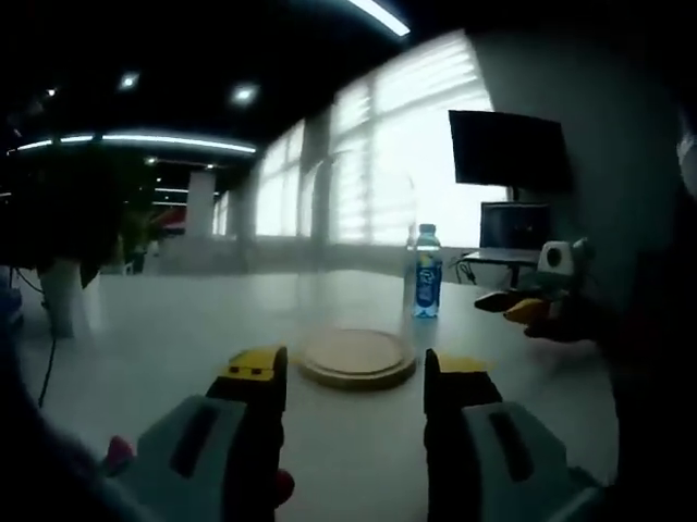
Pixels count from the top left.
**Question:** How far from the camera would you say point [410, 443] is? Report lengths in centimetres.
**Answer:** I'd say 14 centimetres.

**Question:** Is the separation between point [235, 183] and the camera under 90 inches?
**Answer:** No

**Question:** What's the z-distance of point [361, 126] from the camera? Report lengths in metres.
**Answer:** I'd say 2.00 metres.

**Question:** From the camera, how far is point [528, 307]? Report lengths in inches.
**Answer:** It's 8 inches away.

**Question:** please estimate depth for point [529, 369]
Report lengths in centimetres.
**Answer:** Maybe 22 centimetres.

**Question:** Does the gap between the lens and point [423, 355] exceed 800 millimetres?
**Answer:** No

